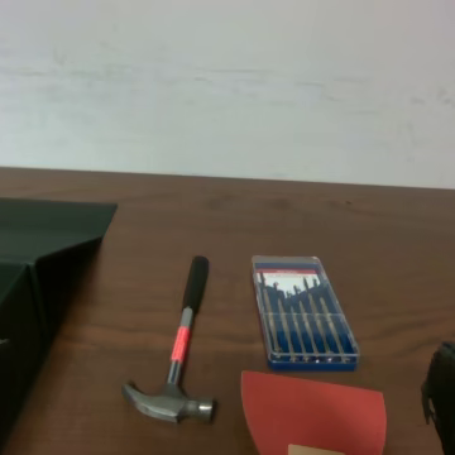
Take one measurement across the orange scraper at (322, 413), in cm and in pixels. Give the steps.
Actual size ≈ 9.3 cm
Opposite edges: (244, 413), (386, 413)
Apparent size = 386 - 244 = 142 px
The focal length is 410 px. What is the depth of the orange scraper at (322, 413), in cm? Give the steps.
Depth = focal length · actual size / apparent size = 410 · 9.3 / 142 = 26.9 cm
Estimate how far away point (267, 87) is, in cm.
55.8
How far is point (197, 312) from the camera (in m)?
0.360
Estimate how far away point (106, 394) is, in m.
0.285
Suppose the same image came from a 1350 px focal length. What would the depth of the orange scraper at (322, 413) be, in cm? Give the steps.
Depth = focal length · actual size / apparent size = 1350 · 9.3 / 142 = 88.4 cm
